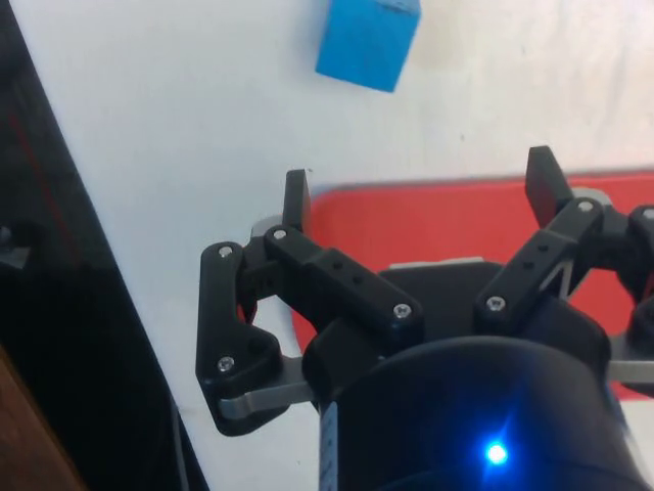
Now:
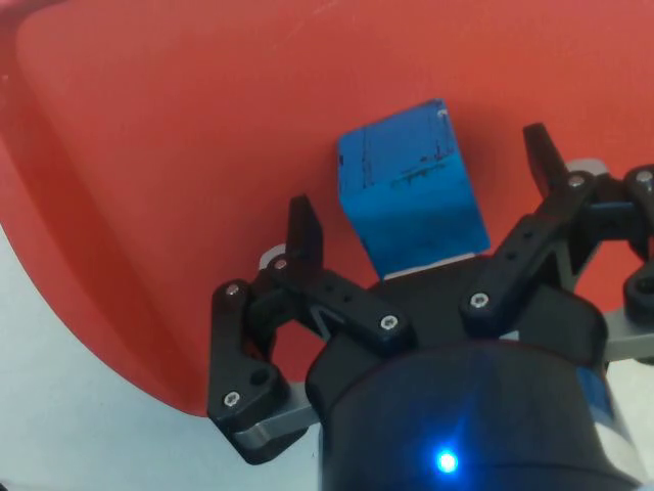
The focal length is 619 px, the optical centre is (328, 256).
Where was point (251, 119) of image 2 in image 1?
[424, 256]
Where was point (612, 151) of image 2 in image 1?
[607, 296]
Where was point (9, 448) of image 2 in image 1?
[198, 404]
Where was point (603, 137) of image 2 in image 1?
[604, 289]
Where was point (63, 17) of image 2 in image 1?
[348, 202]
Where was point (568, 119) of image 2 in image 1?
[588, 278]
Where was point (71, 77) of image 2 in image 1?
[340, 227]
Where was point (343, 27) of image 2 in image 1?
[485, 225]
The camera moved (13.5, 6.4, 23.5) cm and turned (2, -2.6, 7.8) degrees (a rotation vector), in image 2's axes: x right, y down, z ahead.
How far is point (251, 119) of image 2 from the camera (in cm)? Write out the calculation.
In image 1: (424, 256)
Lens distortion: small
Corrected for the turn = (424, 256) rotated by (-2, 2.6, -7.8) degrees = (454, 263)
Disparity in x = 454 - 251 = 203 px
Pixels from centre = 454 - 328 = 126 px
Depth = (focal length × move right - pixels from centre × move ahead) / disparity = (619 × 13.5 - 126 × 23.5) / 203 = (8356.5 - 2961) / 203 = 5395.5 / 203 = 26.6 cm
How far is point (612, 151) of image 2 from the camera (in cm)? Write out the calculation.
In image 1: (607, 296)
Lens distortion: small
Corrected for the turn = (607, 296) rotated by (-2, 2.6, -7.8) degrees = (646, 278)
Disparity in y = 278 - 151 = 127 px
Pixels from centre = 278 - 256 = 22 px
Depth = (focal length × move down - pixels from centre × move ahead) / disparity = (619 × 6.4 - 22 × 23.5) / 127 = (3961.6 - 517) / 127 = 3444.6 / 127 = 27.1 cm
